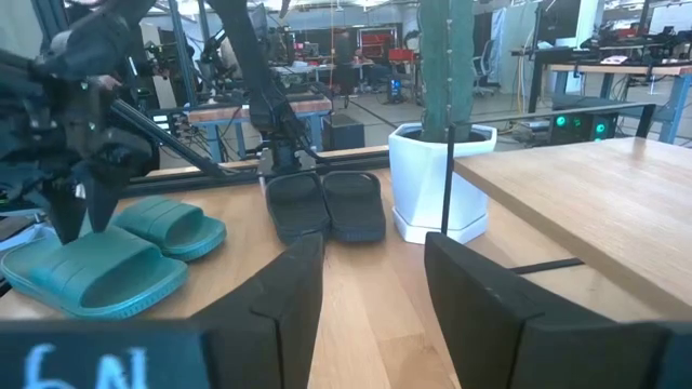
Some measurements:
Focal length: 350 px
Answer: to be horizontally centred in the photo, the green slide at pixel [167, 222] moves right.
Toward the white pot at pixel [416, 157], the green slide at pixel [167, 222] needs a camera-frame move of 31.9 cm right, 8.1 cm up and 3.4 cm back.
